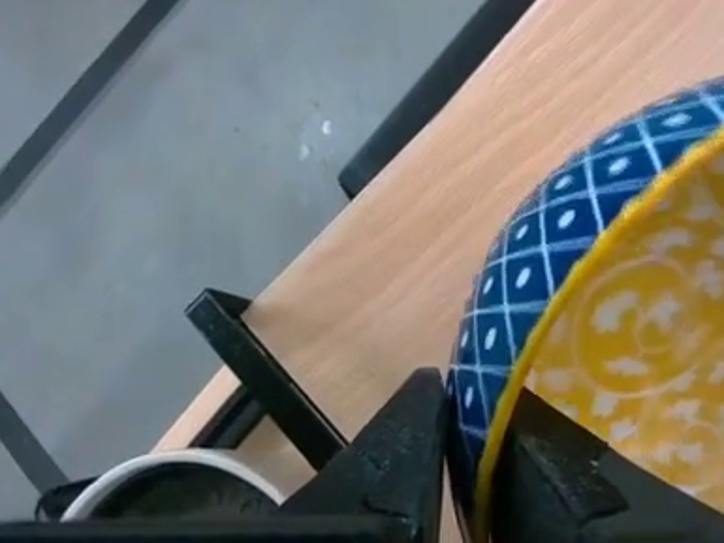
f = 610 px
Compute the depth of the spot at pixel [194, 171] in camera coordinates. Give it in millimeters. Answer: ~1342 millimeters
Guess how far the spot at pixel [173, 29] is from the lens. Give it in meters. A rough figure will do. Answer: ~1.41 meters
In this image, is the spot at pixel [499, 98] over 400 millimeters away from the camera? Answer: nope
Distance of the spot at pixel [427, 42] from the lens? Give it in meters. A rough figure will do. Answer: ~1.24 meters
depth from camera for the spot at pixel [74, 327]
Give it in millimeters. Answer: ~1369 millimeters
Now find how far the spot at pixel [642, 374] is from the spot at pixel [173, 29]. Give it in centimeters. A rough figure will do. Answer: ~149 centimeters
